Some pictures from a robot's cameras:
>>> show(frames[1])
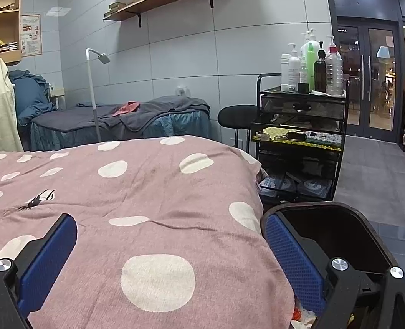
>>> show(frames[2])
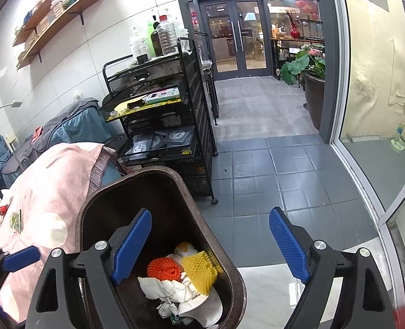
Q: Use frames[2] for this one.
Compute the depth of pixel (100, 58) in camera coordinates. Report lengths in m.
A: About 0.94 m
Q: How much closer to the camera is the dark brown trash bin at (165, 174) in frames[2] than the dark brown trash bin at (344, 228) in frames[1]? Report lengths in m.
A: 0.10 m
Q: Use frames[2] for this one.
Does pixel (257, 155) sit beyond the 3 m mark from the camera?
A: No
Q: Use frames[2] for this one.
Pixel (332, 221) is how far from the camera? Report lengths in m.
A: About 0.72 m
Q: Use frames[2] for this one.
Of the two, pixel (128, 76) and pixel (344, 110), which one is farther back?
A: Pixel (344, 110)
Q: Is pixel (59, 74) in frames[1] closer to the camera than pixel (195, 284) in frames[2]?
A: No
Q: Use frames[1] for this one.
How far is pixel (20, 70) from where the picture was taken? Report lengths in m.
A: About 2.00 m
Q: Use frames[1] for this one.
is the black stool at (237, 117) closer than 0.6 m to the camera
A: No
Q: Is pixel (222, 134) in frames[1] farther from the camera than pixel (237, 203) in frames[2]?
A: Yes
